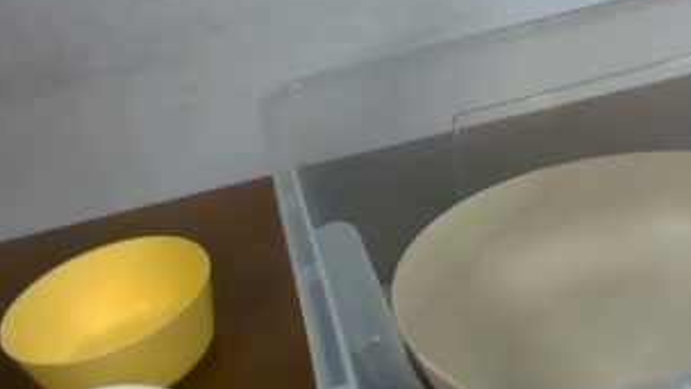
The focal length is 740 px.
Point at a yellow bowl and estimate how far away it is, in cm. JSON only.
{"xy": [112, 317], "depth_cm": 44.8}
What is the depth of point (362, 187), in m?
0.41
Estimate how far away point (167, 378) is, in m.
0.39
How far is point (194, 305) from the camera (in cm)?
39.1
